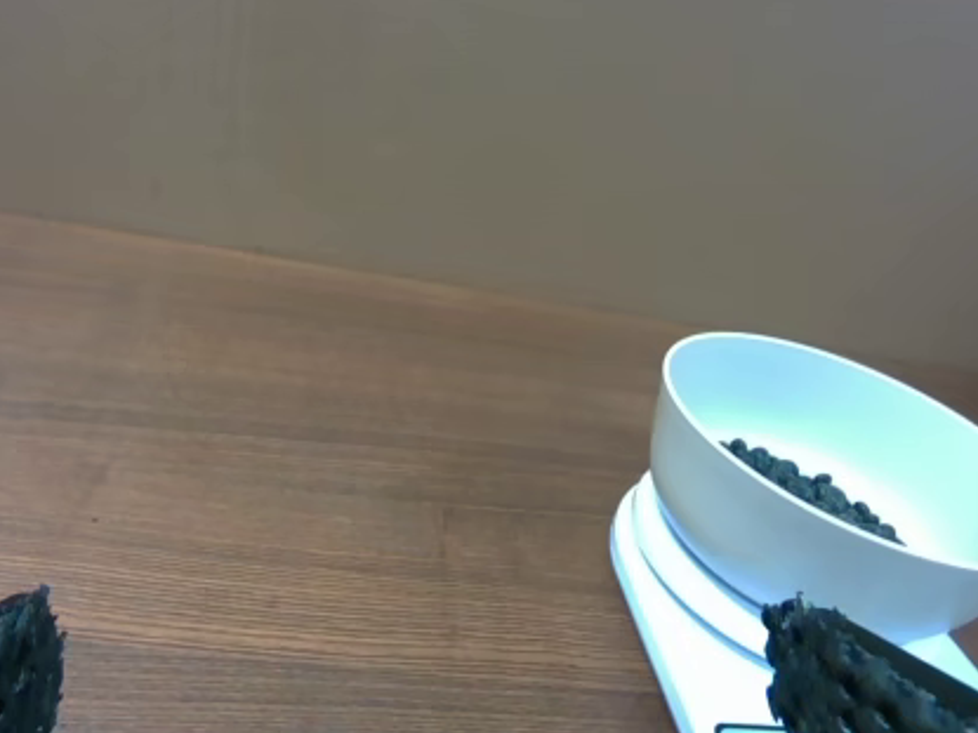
Query: Still short of the small white digital scale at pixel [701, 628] after the jaws advance 30 centimetres straight ahead?
[1] Yes
[2] No
Result: 2
Query: Is the gripper going to be short of the bowl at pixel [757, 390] even after moving 20 centimetres in the direction it points?
[1] Yes
[2] No
Result: 1
Query: Is the bowl leftward or rightward of the gripper?
[1] left
[2] right
Result: 2
Query: Sideways move to line up with the small white digital scale, please.
[1] 11.1 centimetres to the left
[2] 11.1 centimetres to the right
Result: 2
